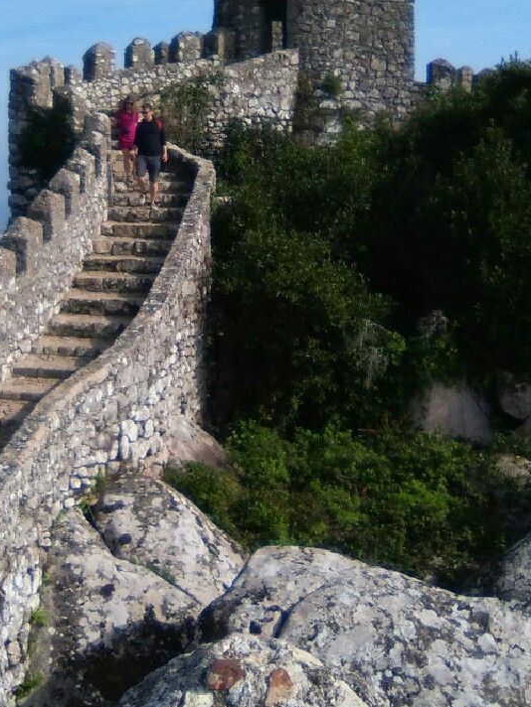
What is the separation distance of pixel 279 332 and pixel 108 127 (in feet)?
13.0

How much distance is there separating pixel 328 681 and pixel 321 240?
31.1 ft

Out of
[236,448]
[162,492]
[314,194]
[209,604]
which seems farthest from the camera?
[314,194]

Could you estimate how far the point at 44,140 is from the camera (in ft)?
51.7

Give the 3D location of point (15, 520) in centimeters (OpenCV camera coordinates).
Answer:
(-177, 118, 775)

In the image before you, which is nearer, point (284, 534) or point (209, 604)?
point (209, 604)

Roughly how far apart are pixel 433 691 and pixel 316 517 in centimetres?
401

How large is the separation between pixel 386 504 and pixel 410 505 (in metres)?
0.24

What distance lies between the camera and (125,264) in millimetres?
12883

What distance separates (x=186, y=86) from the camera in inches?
681

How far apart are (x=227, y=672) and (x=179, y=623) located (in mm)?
2599

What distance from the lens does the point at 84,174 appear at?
1288 cm

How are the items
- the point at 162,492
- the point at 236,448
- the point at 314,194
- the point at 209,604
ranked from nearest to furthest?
1. the point at 209,604
2. the point at 162,492
3. the point at 236,448
4. the point at 314,194

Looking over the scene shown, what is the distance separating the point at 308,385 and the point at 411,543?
2.65m

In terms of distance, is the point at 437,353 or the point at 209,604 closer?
the point at 209,604

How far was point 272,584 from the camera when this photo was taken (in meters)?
7.80

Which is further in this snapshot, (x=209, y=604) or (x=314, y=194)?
(x=314, y=194)

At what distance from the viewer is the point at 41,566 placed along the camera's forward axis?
8.18 metres

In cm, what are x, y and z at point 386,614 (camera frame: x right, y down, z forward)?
(79, 172, 753)

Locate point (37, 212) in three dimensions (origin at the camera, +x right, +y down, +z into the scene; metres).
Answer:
(-2.44, -1.51, 11.51)

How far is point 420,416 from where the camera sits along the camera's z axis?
1351cm

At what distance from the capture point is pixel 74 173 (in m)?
12.5

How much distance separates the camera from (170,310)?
11.8 m
